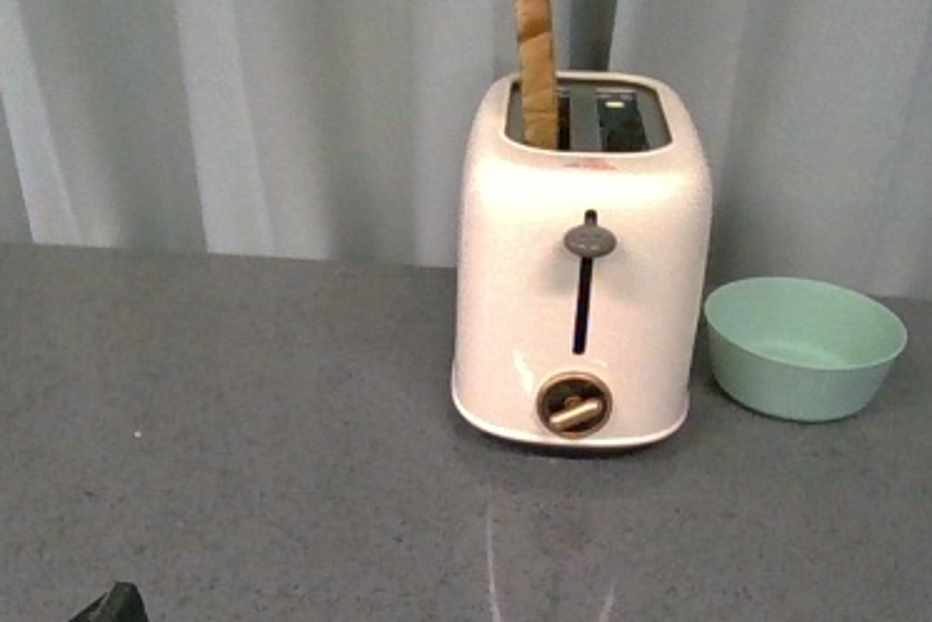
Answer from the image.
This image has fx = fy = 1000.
Input: To pick up the toaster near (585, 238), how wide is it across? Report lengths in inches.
Output: 5 in
Input: What's the range from the camera to the toaster near (585, 238)? Report lengths in inches.
Output: 18 in
